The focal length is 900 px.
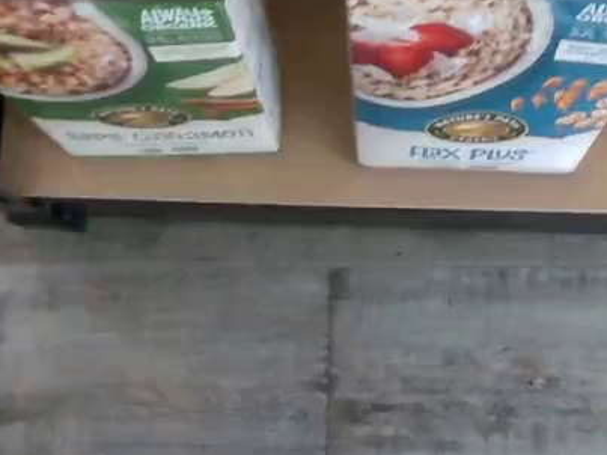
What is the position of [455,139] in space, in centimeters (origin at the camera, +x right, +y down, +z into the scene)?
(7.8, -4.5, 46.5)

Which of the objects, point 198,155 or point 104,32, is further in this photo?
point 198,155

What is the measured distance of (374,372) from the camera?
23.40 inches

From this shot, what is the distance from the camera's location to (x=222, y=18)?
1.179 ft

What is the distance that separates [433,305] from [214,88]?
241mm

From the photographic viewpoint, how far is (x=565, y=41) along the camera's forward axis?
0.369 metres

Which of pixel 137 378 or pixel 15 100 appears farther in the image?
pixel 137 378

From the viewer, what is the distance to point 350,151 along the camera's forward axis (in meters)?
0.541

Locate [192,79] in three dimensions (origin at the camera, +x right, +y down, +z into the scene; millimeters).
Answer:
(-51, -68, 418)

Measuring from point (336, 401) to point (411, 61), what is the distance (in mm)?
278

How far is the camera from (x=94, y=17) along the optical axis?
35.8cm

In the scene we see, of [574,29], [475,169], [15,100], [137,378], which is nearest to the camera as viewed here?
[574,29]

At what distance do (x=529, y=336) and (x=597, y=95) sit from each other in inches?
8.81

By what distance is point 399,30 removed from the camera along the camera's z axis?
363 millimetres

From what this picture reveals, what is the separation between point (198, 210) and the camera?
0.580 meters

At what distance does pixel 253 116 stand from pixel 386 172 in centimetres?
10.3

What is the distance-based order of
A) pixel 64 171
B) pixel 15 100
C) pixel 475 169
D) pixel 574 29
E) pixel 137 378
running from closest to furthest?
pixel 574 29, pixel 15 100, pixel 475 169, pixel 64 171, pixel 137 378

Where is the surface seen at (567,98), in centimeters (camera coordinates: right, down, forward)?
(11.9, -5.8, 41.2)

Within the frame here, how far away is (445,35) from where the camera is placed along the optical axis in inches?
14.45

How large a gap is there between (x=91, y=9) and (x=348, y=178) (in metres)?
0.221

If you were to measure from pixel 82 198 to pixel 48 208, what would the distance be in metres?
0.033

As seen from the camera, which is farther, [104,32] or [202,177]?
[202,177]

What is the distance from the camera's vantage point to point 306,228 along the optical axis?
2.016 feet
